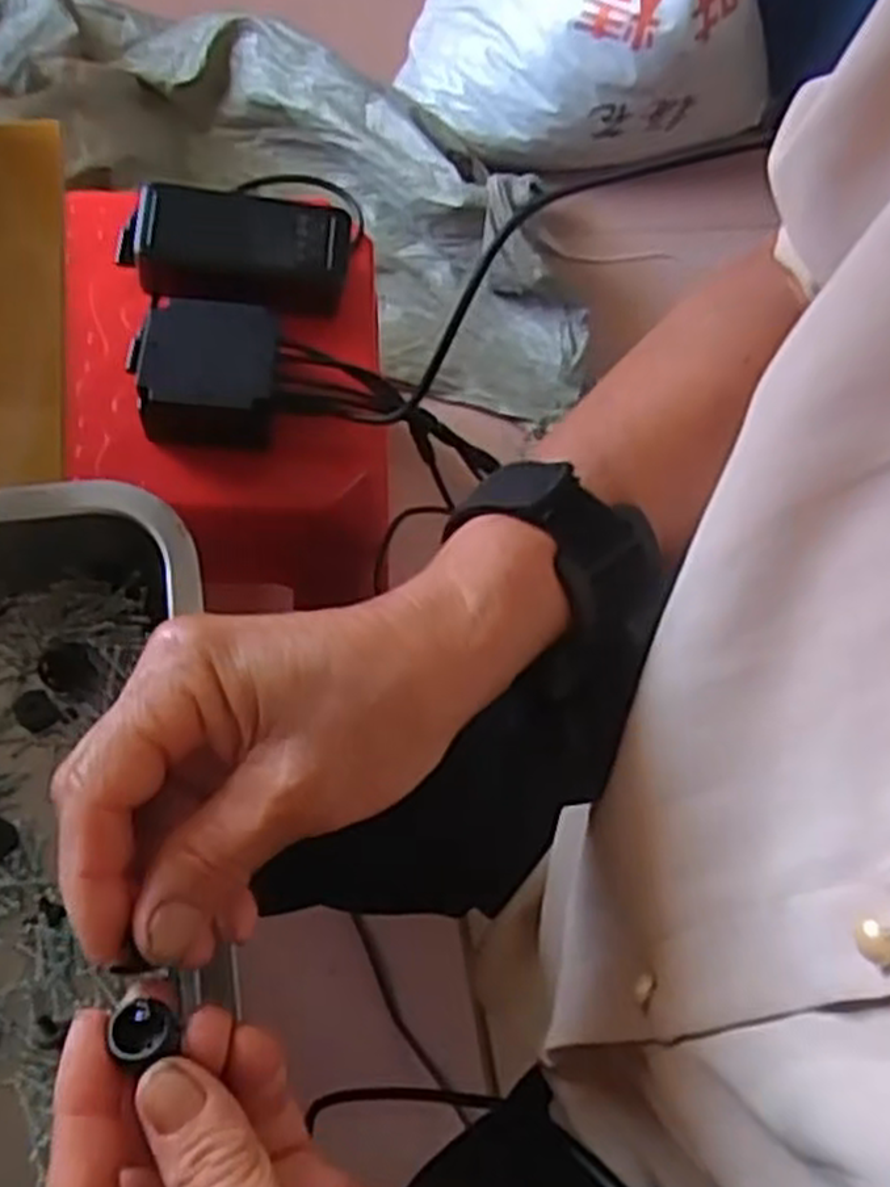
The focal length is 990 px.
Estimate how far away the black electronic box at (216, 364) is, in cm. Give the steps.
Edge pixels: (206, 301), (206, 446)
Actual span: about 8.8 cm
Apparent span = 446 - 301 = 145 px
Depth = focal length * actual span / apparent span = 990 * 8.8 / 145 = 60.1 cm
